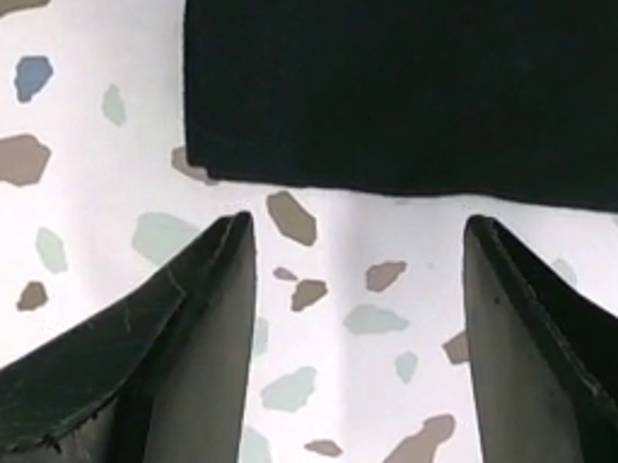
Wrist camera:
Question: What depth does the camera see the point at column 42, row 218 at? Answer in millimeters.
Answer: It's 213mm away.

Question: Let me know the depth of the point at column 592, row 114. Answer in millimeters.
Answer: Depth: 172mm.

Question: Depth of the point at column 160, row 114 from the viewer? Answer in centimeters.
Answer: I'd say 19.4cm.

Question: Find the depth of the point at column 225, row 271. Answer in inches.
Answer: 4.8in from the camera.

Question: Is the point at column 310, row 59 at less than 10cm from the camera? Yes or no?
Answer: no

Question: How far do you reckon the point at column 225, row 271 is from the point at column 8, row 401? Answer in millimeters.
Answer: About 44mm.

